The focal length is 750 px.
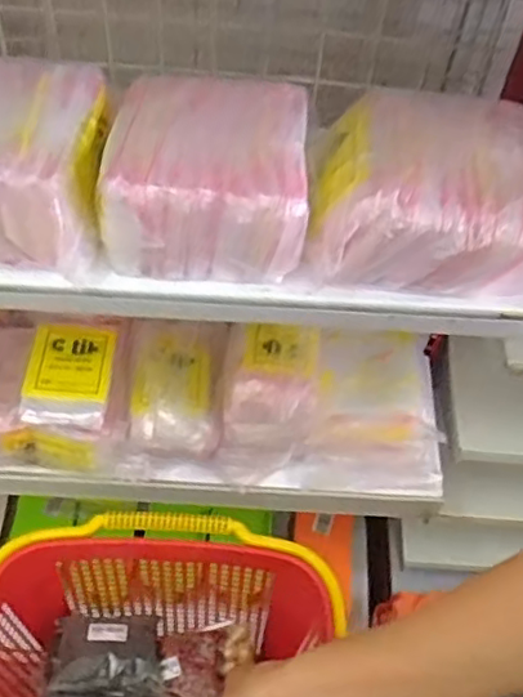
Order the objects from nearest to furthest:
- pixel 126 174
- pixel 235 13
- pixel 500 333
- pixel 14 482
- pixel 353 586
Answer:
pixel 126 174
pixel 500 333
pixel 14 482
pixel 235 13
pixel 353 586

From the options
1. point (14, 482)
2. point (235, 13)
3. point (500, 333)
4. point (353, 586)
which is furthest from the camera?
point (353, 586)

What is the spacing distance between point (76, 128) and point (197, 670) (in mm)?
472

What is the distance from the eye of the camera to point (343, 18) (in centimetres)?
103.1

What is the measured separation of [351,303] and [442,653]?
0.31 metres

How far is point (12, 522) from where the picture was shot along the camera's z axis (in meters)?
1.25

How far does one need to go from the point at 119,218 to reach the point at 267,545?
0.948 feet

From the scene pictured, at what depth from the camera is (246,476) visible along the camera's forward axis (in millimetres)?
916

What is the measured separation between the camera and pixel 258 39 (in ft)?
3.49

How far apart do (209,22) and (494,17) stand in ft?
1.17

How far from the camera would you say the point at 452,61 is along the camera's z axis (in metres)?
1.00

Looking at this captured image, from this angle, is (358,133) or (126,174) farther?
(358,133)

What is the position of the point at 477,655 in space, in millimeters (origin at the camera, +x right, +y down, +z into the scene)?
(126, 180, 422)

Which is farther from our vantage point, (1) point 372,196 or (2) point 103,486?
(2) point 103,486

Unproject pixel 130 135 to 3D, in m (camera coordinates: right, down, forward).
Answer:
(-0.106, -0.168, 0.632)

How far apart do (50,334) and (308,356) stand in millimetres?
302

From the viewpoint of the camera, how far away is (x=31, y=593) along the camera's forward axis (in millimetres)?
654

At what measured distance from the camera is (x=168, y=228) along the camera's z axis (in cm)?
60.4

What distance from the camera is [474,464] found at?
1011 mm

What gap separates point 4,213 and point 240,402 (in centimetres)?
33.6

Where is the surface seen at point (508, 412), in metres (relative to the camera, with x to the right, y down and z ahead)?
(0.300, 0.082, 0.916)

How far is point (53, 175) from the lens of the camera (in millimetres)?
598

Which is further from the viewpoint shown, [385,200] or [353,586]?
[353,586]
